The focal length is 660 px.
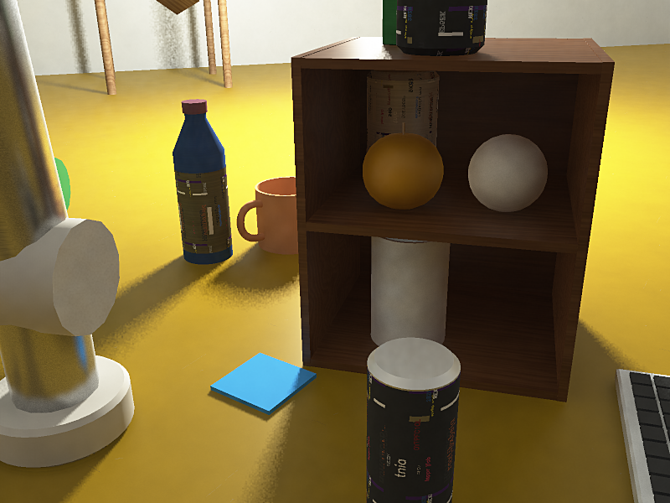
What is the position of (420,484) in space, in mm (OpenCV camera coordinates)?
(49, 133, 376)

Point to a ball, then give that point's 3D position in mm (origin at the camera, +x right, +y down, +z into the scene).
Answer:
[507, 173], at (141, -64, 538)

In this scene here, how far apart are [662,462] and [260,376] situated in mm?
327

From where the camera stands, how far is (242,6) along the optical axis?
9.069ft

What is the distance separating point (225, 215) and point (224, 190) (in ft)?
0.108

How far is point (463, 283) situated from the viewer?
0.757 metres

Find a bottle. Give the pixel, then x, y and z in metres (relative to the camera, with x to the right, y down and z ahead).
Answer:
(202, 188), at (-0.162, -0.077, 0.803)

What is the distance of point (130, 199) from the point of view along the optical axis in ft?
3.614

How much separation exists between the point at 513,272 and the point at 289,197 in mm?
292

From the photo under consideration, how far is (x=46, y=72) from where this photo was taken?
263.1 centimetres

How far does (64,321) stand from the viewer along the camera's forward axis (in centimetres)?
45.4

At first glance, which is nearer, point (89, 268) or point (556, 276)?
point (89, 268)

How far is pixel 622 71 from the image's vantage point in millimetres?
2479

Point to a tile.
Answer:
(264,383)

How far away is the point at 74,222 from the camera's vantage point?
0.464 m

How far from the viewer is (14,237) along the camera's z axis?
17.35 inches

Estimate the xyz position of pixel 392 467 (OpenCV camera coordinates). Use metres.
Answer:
(0.033, 0.123, 0.376)

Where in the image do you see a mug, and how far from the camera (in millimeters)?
[409,289], 593 millimeters

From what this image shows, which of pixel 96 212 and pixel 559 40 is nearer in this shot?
pixel 559 40

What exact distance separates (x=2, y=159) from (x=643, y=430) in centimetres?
48.9

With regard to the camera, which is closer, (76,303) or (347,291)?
(76,303)
